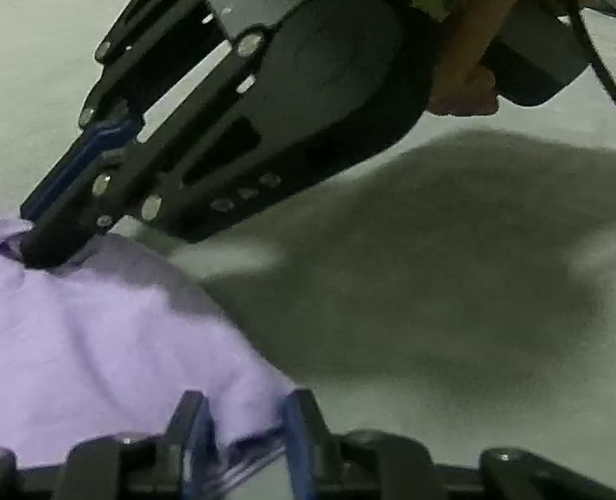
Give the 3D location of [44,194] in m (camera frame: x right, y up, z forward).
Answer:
(-0.089, 0.019, 0.206)

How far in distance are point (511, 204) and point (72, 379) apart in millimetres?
173

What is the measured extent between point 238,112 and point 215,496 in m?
0.096

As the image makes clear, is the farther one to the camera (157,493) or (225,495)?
(225,495)

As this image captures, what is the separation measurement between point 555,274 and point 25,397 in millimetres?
169

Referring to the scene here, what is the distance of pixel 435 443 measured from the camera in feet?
0.496

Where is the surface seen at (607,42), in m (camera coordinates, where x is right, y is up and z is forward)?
(0.234, 0.159, 0.440)

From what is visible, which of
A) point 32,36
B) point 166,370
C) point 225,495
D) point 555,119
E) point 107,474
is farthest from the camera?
point 32,36

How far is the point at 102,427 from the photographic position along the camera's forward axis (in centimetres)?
15.1

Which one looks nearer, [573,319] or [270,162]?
[270,162]

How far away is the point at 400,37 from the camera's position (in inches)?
5.62

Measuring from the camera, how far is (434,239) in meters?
0.226

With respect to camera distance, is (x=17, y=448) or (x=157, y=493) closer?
(x=157, y=493)

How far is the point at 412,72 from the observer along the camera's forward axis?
0.147m

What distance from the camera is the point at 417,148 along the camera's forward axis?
11.30 inches

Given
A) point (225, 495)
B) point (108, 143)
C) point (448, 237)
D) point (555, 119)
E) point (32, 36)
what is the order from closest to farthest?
point (225, 495) < point (108, 143) < point (448, 237) < point (555, 119) < point (32, 36)

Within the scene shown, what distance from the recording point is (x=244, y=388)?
0.162 m

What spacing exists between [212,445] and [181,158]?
78 mm

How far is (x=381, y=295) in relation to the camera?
7.90 inches

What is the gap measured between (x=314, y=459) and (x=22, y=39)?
0.556 meters

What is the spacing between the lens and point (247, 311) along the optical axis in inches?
7.73

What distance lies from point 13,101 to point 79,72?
56 mm

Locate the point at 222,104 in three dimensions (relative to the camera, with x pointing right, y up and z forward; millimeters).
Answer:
(-23, 40, 173)
